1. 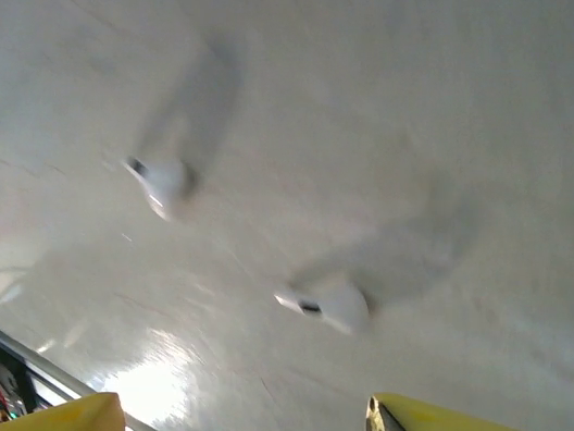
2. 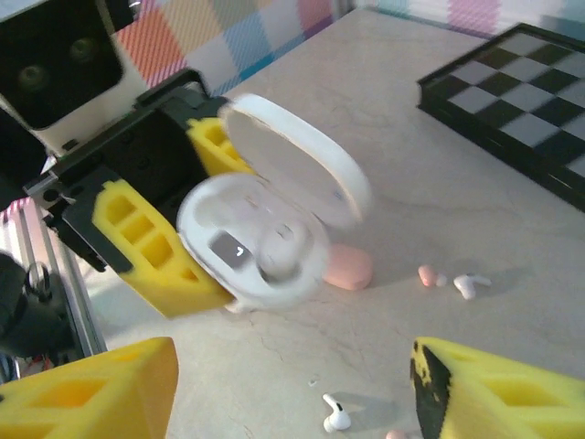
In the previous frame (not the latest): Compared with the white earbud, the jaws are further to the right in the image.
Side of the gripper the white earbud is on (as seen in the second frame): right
